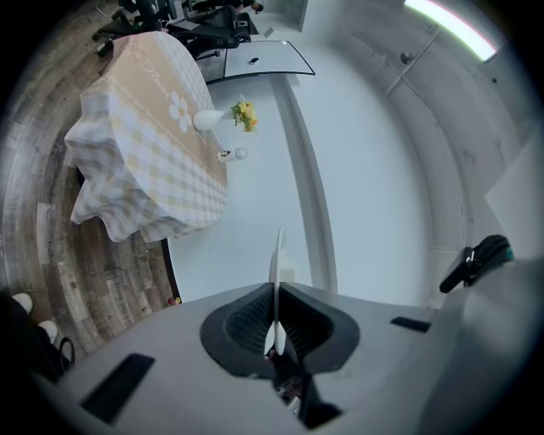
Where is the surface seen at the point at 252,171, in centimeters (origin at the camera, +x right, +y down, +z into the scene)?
(-18.3, -38.9, 104.7)

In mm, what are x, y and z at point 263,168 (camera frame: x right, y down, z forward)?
(-82, -413, 1054)

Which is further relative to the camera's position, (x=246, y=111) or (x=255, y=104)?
(x=255, y=104)

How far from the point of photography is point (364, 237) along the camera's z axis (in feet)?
2.938

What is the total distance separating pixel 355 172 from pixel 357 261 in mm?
732

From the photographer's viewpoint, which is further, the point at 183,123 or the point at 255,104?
the point at 255,104

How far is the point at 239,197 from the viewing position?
1022 mm

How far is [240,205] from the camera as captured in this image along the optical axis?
3.337ft

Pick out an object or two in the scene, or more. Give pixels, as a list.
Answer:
- table [149, 145]
- plate [278, 256]

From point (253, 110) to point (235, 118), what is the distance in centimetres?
9.1

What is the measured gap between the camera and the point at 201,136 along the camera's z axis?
1.863ft

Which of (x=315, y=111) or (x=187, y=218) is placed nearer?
(x=187, y=218)

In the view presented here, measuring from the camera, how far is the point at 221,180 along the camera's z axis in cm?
86.2

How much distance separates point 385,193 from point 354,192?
36.9cm

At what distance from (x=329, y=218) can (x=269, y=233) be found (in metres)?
0.465

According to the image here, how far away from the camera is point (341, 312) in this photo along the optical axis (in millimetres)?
55

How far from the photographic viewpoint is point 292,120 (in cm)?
111.3

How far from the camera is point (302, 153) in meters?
1.083
